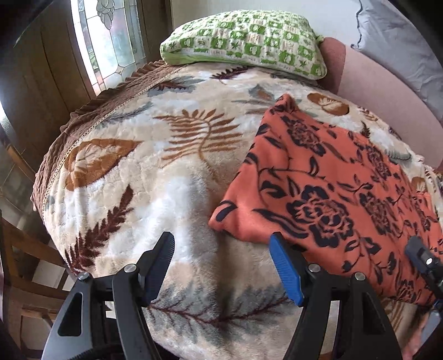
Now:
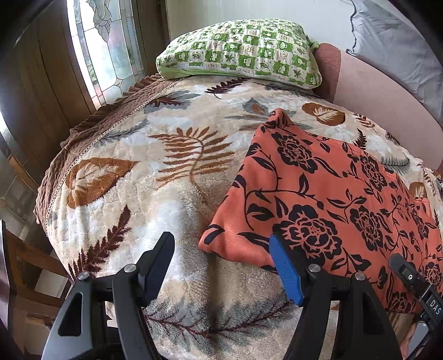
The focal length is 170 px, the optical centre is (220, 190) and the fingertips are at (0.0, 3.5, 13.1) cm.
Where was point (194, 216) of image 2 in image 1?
[204, 192]
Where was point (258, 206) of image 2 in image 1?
[272, 184]
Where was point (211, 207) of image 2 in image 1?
[221, 185]
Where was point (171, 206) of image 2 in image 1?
[180, 182]
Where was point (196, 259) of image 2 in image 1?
[206, 239]
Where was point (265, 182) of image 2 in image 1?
[277, 161]
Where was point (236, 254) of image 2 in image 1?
[250, 232]
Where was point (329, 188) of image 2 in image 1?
[338, 172]
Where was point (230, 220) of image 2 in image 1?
[243, 196]
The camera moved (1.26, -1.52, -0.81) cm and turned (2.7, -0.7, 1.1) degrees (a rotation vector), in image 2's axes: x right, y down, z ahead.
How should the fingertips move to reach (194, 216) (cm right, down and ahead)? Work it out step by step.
Same point in image 1: (204, 192)
Lens distortion: small
With the camera's turn undone = (204, 192) rotated by (-2.7, 0.7, -1.1) degrees = (206, 200)
Shift in y = 200 - 216 = -16 px
Pixels from centre = 200 - 190 = 10 px
Depth = (focal length * move down - pixels from centre * move ahead) / shift = (170 * (-1.52) - 10 * (-0.81)) / (-16) = (-258.4 - (-8.1)) / (-16) = -250.3 / (-16) = 15.6 cm
Right of the camera = (x - centre x) * depth / focal length = (194 - 220) * 15.6 / 170 = -2.4 cm
Down from the camera = (y - centre y) * depth / focal length = (216 - 190) * 15.6 / 170 = 2.4 cm
From the fingertips = (right, down, depth) - fingertips = (-2.4, 2.4, 15.6) - (0.0, 3.5, 13.1) = (-2.4, -1.1, 2.5) cm
Between the fingers? no
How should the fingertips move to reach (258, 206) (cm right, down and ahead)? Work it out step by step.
Same point in image 1: (272, 184)
Lens distortion: small
With the camera's turn undone = (272, 184) rotated by (-2.7, 0.7, -1.1) degrees = (274, 191)
Shift in x = 274 - 258 = 16 px
Pixels from centre = 274 - 220 = 54 px
Depth = (focal length * move right - pixels from centre * move ahead) / shift = (170 * 1.26 - 54 * (-0.81)) / 16 = (214.2 - (-43.74)) / 16 = 257.94 / 16 = 16.1 cm
Right of the camera = (x - centre x) * depth / focal length = (258 - 220) * 16.1 / 170 = 3.6 cm
Down from the camera = (y - centre y) * depth / focal length = (206 - 190) * 16.1 / 170 = 1.5 cm
From the fingertips = (right, down, depth) - fingertips = (3.6, 1.5, 16.1) - (0.0, 3.5, 13.1) = (3.6, -2.0, 3.0) cm
Between the fingers? no
